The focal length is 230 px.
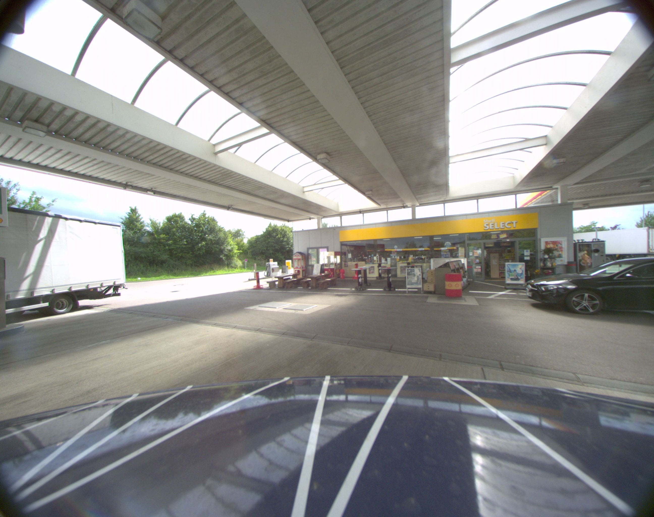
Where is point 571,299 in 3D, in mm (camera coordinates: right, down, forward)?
(6456, 1010, 6094)

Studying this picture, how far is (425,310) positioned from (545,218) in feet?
32.9

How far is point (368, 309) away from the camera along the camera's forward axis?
7.81 metres

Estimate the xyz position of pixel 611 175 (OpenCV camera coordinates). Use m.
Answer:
(12.54, -3.78, 10.16)

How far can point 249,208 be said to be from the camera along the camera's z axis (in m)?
14.5

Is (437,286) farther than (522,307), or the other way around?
(437,286)

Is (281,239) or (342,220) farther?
(281,239)

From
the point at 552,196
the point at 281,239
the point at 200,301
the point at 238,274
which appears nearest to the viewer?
the point at 200,301

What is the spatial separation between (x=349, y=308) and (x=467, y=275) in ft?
23.8

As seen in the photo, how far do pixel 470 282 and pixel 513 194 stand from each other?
5.48m

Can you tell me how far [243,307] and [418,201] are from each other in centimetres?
1139

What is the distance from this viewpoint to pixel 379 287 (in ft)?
43.1

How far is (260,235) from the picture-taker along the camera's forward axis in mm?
42316

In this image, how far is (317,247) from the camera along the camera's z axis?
18300mm

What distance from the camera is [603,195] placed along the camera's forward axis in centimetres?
1387

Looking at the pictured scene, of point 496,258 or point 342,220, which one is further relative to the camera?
point 342,220

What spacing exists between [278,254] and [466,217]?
33350mm

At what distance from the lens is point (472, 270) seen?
547 inches

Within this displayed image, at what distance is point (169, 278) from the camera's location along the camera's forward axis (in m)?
25.0

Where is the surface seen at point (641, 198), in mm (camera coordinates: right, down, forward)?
(20843, -4152, 15300)

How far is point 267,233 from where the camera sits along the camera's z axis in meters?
41.4

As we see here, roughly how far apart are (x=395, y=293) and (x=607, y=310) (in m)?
6.38

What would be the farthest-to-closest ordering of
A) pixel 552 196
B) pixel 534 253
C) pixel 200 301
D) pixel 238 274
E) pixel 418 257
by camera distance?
pixel 238 274, pixel 418 257, pixel 552 196, pixel 534 253, pixel 200 301
